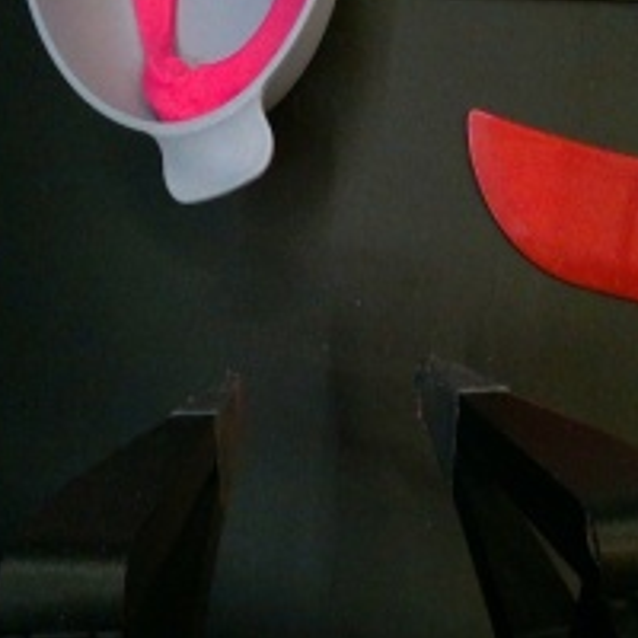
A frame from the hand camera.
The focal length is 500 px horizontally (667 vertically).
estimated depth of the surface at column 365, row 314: 21.7 centimeters.
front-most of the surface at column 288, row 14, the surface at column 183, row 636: The surface at column 183, row 636.
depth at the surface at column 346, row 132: 21.5 centimeters.
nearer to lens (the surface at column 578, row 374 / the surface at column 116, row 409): The surface at column 578, row 374.
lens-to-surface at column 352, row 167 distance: 21.5 centimeters.
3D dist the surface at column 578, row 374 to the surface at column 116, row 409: 21.0 centimeters.
